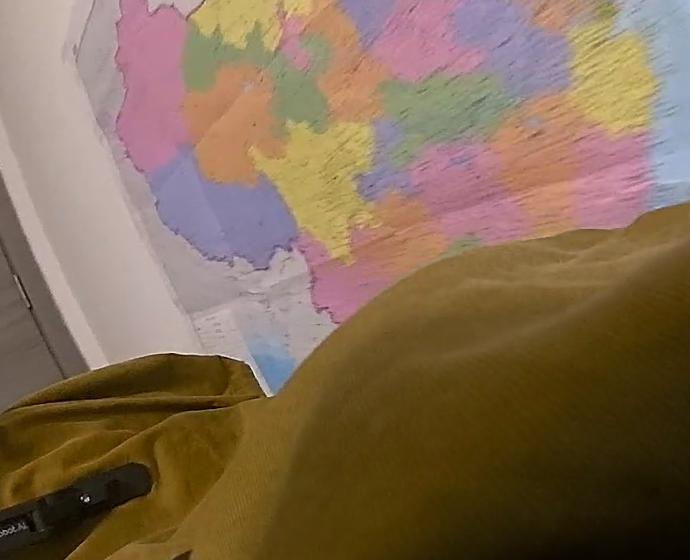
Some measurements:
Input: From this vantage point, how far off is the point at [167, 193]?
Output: 0.636 m
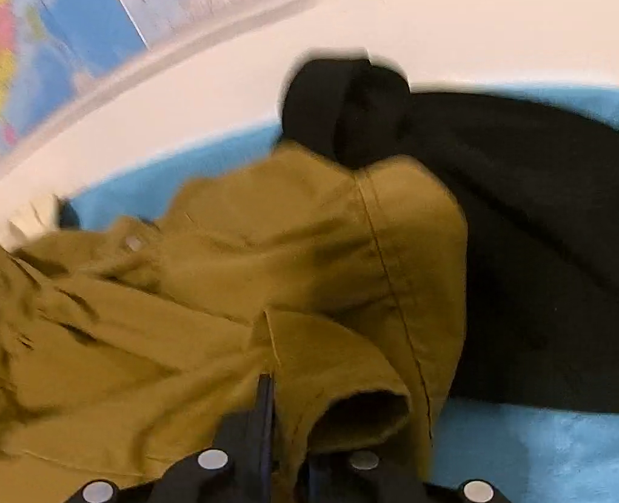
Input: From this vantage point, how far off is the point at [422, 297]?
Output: 0.126 m
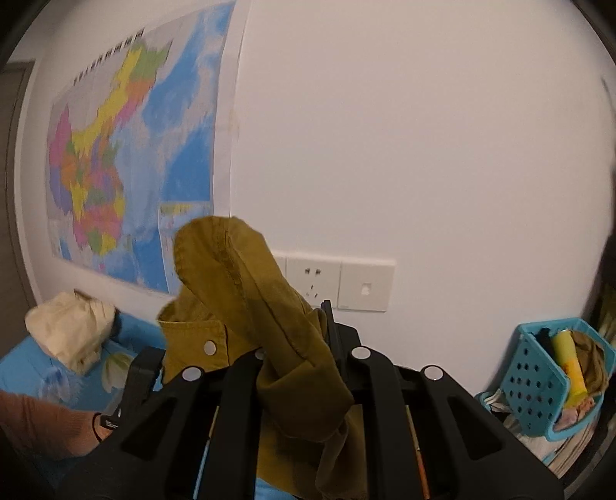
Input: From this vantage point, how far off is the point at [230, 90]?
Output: 0.295 m
